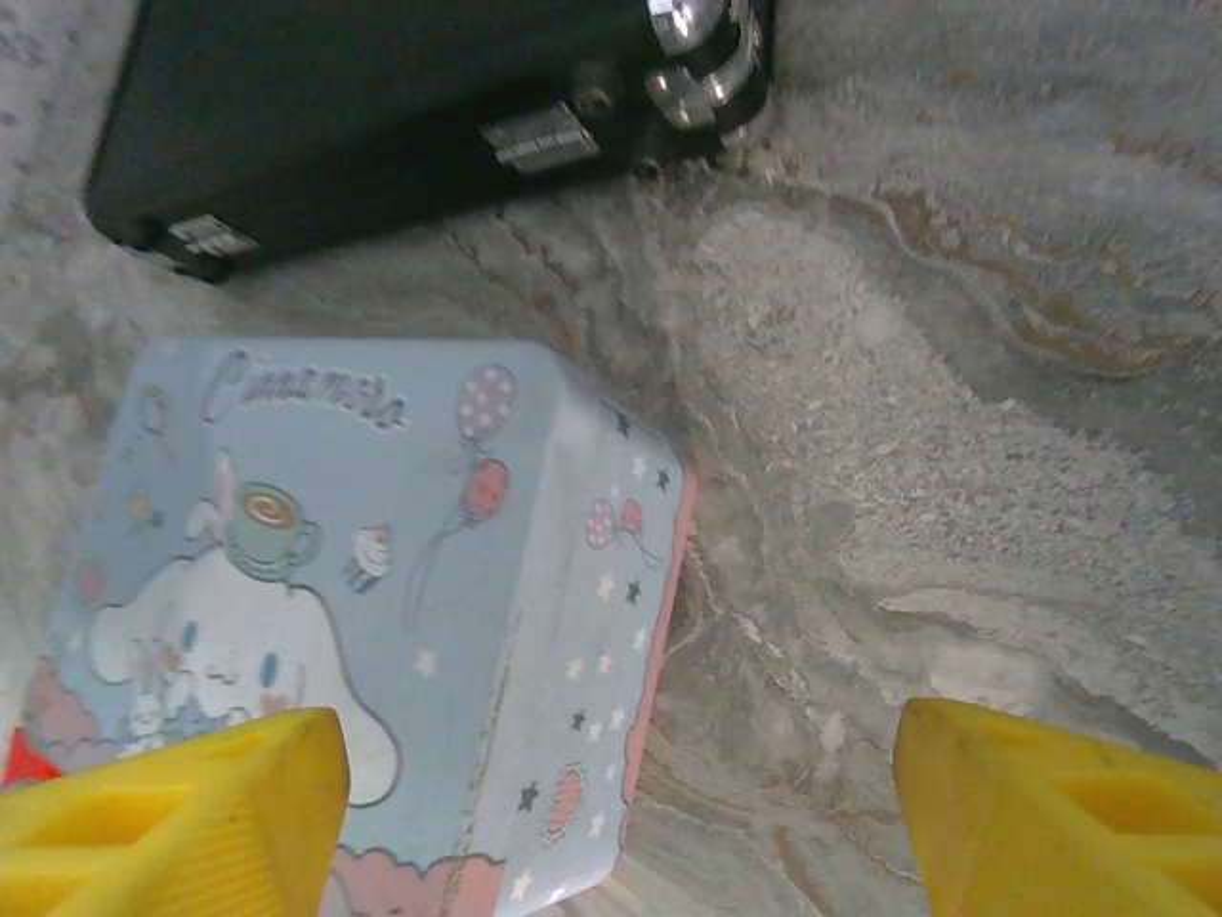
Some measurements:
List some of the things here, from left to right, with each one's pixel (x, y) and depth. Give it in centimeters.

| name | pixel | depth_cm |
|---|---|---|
| black hard case | [235, 134] | 26.9 |
| light blue tin box | [466, 553] | 15.2 |

